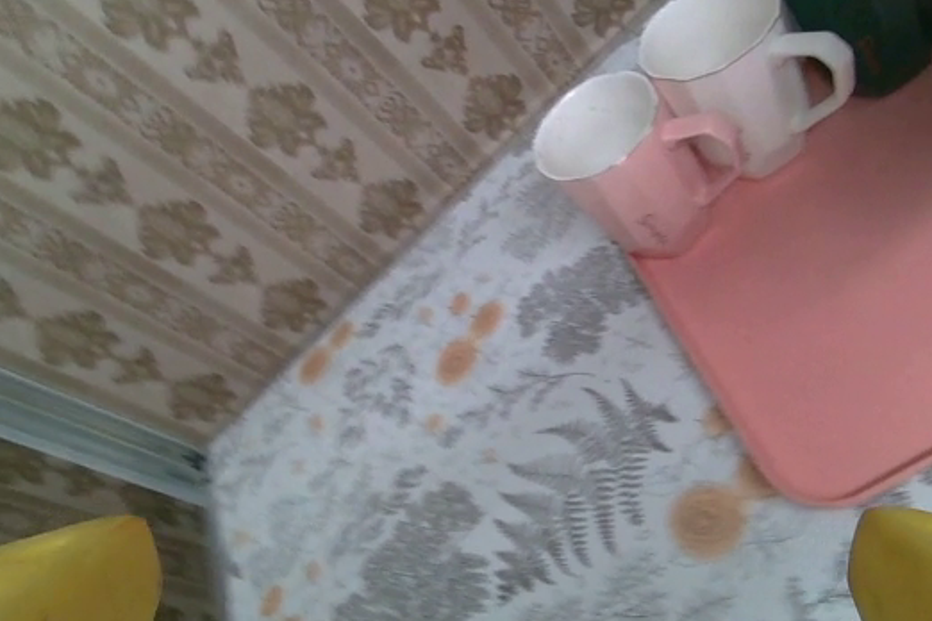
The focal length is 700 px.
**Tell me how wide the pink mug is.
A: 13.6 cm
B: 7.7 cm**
B: 7.7 cm

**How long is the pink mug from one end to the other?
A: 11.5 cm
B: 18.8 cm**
A: 11.5 cm

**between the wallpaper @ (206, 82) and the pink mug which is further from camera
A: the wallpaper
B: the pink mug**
A: the wallpaper

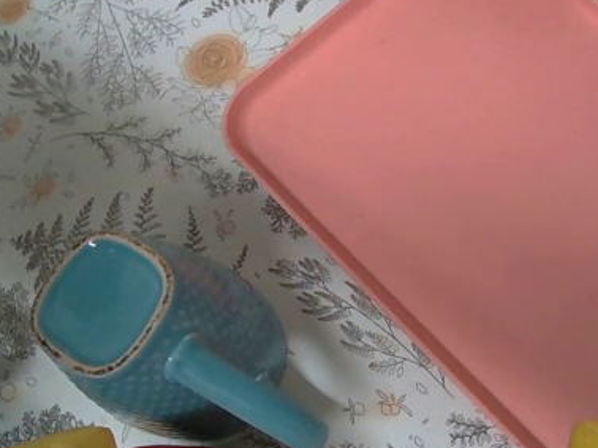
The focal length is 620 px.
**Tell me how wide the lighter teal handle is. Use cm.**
1.5 cm

